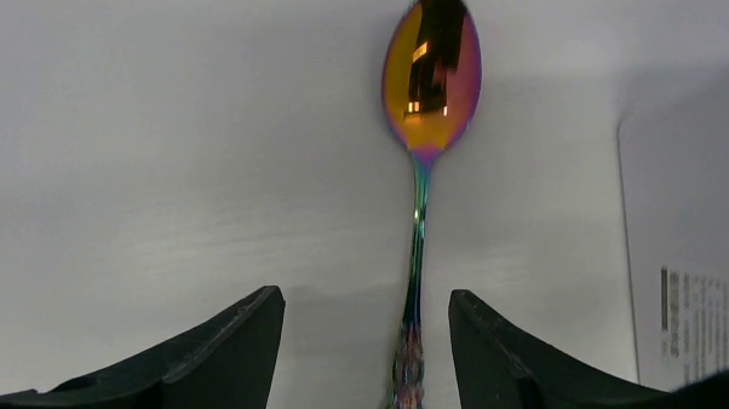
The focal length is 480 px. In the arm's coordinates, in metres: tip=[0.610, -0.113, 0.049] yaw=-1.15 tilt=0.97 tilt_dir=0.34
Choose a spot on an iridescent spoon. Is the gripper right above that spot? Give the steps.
Iridescent spoon: pixel (431, 76)
Going straight down, the gripper lands at: (361, 296)
Error right in the picture ≈ 0.020 m
Error up in the picture ≈ 0.071 m
Picture right, in the arm's axes = (cos(yaw), sin(yaw)) = (cos(-1.15), sin(-1.15)) = (0.408, -0.913)
Picture up, in the arm's axes = (-sin(yaw), cos(yaw)) = (0.913, 0.408)
Move = error right * picture right + error up * picture up = 0.020 * (0.408, -0.913) + 0.071 * (0.913, 0.408) = (0.073, 0.011) m
Target = tip + move = (0.610, -0.113) + (0.073, 0.011) = (0.683, -0.102) m
Length of the move = sqrt(0.073^2 + 0.011^2) = 0.074 m
Lined up (within 0.02 m)? 0.074 >= 0.02, so no
